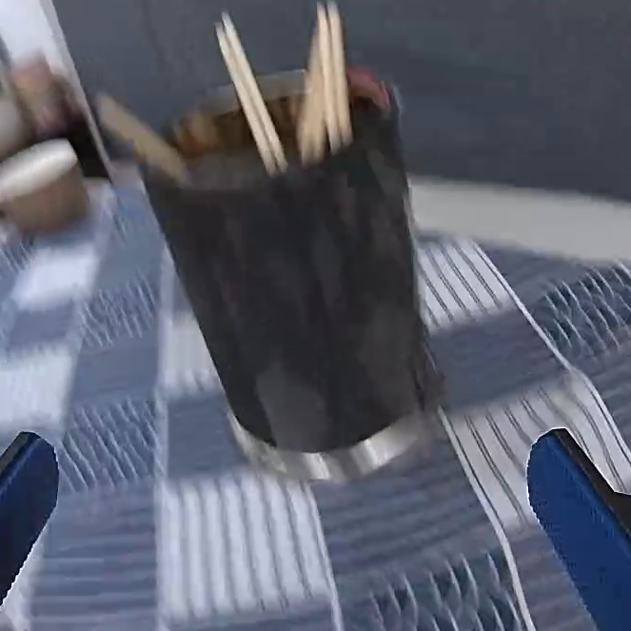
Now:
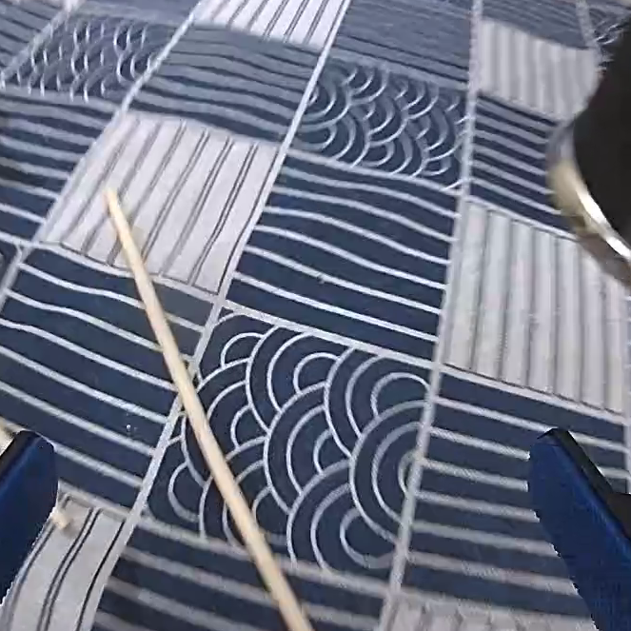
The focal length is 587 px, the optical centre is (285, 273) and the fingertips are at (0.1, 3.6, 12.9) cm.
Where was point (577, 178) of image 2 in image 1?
[238, 424]
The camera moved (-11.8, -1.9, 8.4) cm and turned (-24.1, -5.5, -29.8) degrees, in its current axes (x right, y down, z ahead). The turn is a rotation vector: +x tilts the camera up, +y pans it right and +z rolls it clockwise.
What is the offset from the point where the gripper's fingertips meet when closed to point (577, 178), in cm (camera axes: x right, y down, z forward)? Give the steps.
In image 1: (238, 424)
Lens distortion: too large to triangulate
Estimated depth ≈ 21.6 cm
Right of the camera ≈ 11.9 cm
Down from the camera ≈ -3.9 cm
From the fingertips = (right, down, depth) − fingertips = (11.9, -3.9, 21.6) − (0.1, 3.6, 12.9) = (11.8, -7.5, 8.7) cm
Would closing now pinch that exact spot? no
